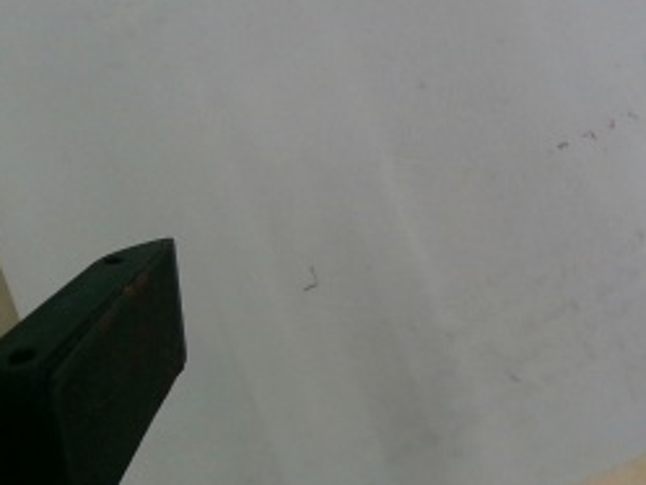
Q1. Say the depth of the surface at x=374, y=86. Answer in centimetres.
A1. 20.6 cm.

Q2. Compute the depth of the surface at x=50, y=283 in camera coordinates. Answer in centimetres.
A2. 20.6 cm.

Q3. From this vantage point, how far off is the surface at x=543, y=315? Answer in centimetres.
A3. 19.6 cm.

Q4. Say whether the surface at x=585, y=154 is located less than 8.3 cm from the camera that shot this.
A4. No.

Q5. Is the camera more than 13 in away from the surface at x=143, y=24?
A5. No.

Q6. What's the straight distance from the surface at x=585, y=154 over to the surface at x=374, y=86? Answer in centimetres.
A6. 8.1 cm.

